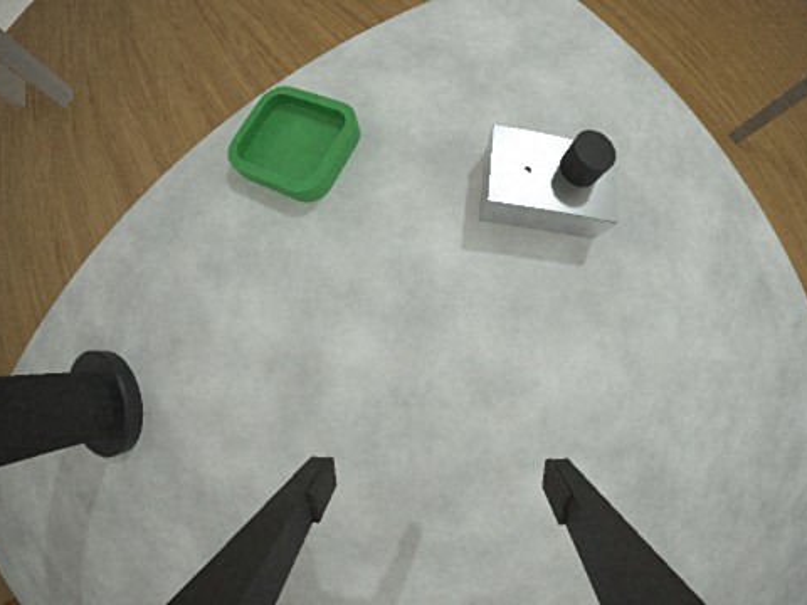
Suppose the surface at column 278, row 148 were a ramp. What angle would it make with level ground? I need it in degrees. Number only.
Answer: 0
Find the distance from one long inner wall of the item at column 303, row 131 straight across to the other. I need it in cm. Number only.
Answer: 6
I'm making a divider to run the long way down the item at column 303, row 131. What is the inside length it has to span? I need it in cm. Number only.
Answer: 7
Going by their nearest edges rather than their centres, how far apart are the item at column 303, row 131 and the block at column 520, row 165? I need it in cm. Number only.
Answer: 9
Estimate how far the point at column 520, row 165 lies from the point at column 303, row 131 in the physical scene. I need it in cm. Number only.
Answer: 16
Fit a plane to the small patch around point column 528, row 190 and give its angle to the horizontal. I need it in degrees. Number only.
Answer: 0
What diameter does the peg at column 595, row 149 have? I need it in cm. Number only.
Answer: 3
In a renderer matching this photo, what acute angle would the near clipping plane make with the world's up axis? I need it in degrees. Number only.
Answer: 83
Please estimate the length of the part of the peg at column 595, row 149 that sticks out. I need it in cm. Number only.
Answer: 3
